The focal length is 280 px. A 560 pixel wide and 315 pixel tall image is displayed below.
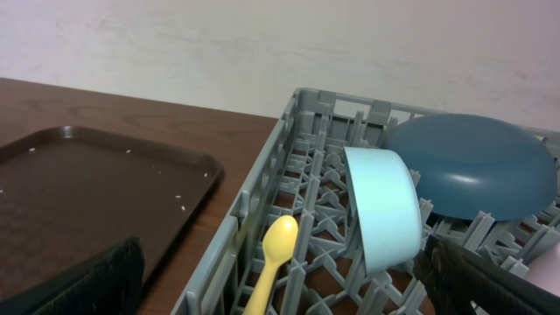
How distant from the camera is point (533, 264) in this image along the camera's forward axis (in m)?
0.221

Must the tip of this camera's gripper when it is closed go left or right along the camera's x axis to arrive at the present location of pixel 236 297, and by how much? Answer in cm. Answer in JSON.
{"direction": "left", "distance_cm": 3.4}

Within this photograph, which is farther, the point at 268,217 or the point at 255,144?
the point at 255,144

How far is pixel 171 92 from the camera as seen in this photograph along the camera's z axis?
61.0cm

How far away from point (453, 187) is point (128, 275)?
1.026 ft

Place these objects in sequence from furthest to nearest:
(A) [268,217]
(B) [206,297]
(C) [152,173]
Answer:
(C) [152,173], (A) [268,217], (B) [206,297]

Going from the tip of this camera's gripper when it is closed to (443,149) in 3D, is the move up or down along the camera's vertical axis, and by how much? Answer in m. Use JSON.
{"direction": "up", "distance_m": 0.043}

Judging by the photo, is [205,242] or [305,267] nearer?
[305,267]

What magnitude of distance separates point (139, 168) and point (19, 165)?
152 mm

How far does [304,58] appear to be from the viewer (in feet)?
1.772

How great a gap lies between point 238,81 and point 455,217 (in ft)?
1.457

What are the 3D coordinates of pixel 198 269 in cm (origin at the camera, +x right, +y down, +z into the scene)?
(-4.7, 6.7, 16.7)

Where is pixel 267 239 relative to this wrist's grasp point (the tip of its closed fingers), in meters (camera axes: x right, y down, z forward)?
(-0.009, 0.045, 0.179)

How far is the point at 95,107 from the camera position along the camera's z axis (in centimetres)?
56.5

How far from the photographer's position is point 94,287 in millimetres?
69

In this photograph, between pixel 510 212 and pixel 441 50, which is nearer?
pixel 510 212

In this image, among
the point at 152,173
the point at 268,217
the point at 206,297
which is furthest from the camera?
the point at 152,173

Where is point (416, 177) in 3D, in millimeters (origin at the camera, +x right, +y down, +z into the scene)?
(150, 22, 303)

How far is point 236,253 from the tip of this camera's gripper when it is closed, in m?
0.140

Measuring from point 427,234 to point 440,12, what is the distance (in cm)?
37.9

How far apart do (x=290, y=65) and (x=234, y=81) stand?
4.70 inches

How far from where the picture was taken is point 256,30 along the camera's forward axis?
527 mm

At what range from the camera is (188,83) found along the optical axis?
1.955 feet

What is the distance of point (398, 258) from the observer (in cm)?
22.5

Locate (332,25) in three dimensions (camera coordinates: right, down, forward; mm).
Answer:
(98, -234, 508)

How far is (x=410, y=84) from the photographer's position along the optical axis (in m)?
0.538

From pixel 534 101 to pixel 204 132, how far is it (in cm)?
61.3
